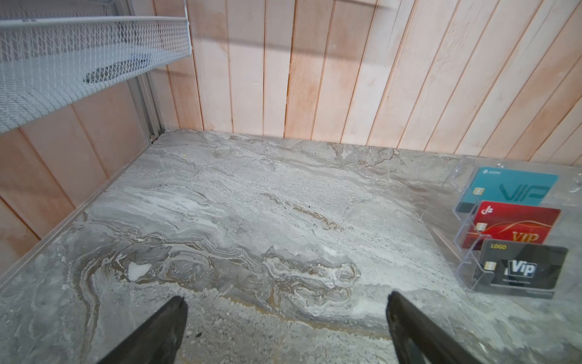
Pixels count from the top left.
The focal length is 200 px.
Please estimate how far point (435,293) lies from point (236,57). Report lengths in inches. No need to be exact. 18 in
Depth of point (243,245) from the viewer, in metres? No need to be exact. 0.23 m
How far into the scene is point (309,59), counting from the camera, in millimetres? 400 mm
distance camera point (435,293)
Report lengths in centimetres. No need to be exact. 21 cm
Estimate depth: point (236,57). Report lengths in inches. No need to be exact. 16 in
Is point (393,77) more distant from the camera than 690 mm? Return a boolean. false
